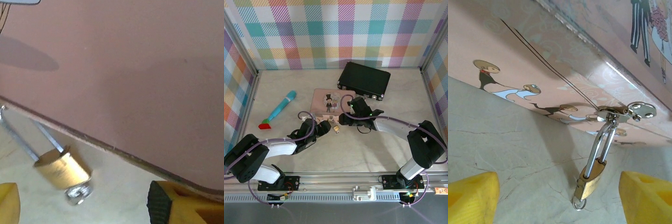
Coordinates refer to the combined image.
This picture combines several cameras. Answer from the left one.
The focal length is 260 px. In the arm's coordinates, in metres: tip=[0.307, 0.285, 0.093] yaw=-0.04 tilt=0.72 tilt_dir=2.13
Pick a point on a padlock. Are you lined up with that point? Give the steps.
Padlock: pixel (62, 168)
Where the gripper would land if lowered vertically: (140, 166)
Offset right in the picture ~ -0.056 m
Offset up in the picture ~ -0.002 m
Picture right, in the arm's axes = (cos(yaw), sin(yaw)) = (cos(-0.04), sin(-0.04)) = (0.999, -0.040)
Picture up, in the arm's axes = (-sin(yaw), cos(yaw)) = (0.040, 0.999)
Move = offset right * picture right + offset up * picture up = -0.056 * (0.999, -0.040) + (-0.002) * (0.040, 0.999) = (-0.056, 0.000) m
Target = tip + move = (0.307, 0.285) + (-0.056, 0.000) = (0.251, 0.285) m
Length of the move = sqrt((-0.056)**2 + 0.000**2) = 0.056 m
Lined up (within 0.02 m)? 0.056 >= 0.02, so no
